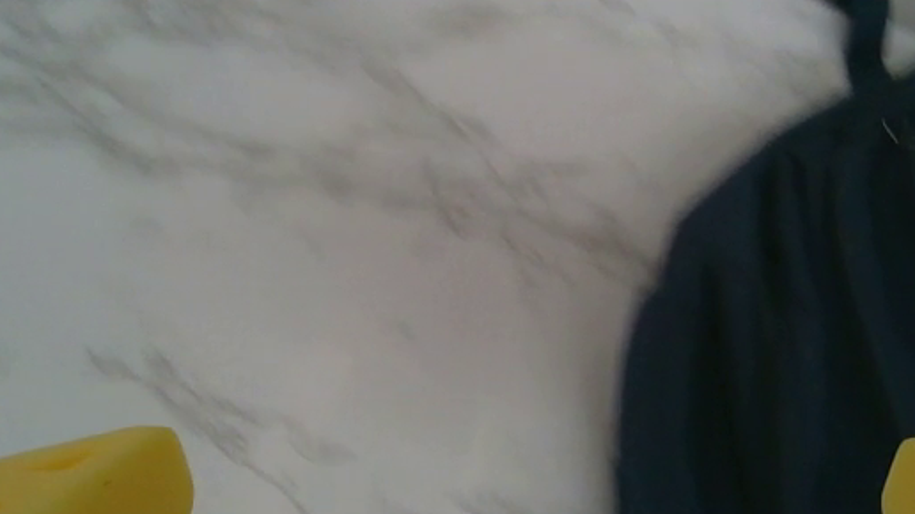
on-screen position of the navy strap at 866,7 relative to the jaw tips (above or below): above
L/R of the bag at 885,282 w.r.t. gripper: right
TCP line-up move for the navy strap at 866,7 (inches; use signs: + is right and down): (7.2, -0.2)
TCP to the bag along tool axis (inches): 4.9
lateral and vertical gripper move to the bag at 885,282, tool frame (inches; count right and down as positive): (4.4, 1.7)
